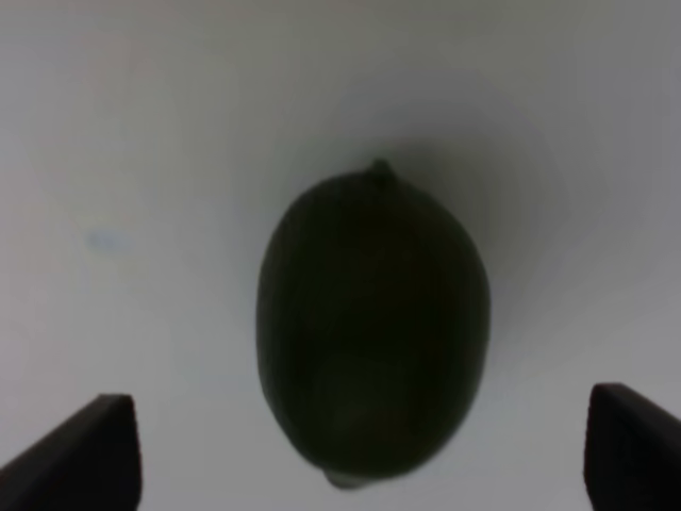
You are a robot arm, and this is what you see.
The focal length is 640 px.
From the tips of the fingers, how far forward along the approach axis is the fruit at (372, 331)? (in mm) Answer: Approx. 28 mm.
